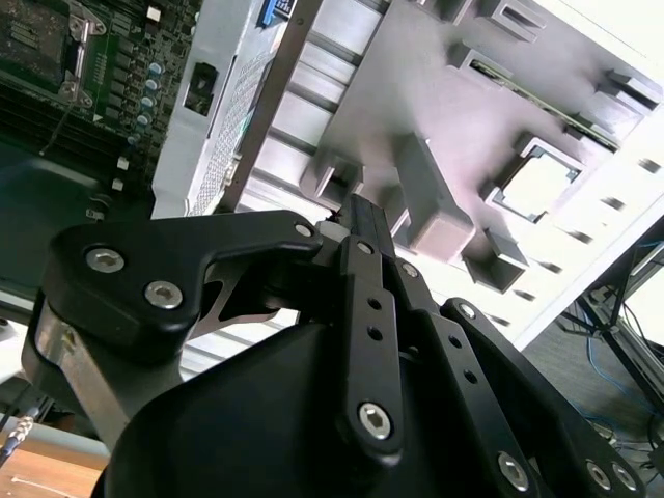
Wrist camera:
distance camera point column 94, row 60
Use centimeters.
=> Estimated at 29.5 cm.
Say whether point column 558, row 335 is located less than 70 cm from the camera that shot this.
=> No.
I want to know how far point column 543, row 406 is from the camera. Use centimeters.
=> 9.0 cm.
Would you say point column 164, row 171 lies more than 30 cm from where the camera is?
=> No.
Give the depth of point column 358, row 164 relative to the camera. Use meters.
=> It's about 0.345 m away.
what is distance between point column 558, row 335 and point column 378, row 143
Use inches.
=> approx 60.6 in
